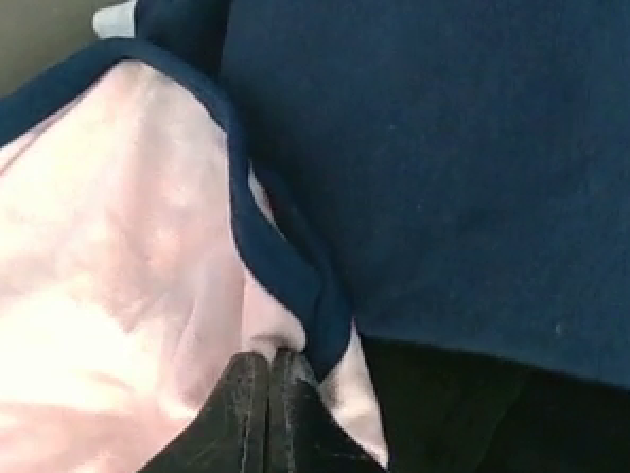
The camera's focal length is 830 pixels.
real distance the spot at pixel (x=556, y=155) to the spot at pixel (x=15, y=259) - 0.102 metres
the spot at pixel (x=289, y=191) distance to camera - 0.138 metres
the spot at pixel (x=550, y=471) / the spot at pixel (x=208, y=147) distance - 0.080 metres
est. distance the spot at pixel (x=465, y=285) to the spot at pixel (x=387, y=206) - 0.017 metres
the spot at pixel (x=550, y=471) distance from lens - 0.134 metres
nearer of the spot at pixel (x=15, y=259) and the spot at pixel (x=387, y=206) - The spot at pixel (x=387, y=206)
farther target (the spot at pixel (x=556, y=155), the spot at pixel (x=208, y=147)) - The spot at pixel (x=208, y=147)
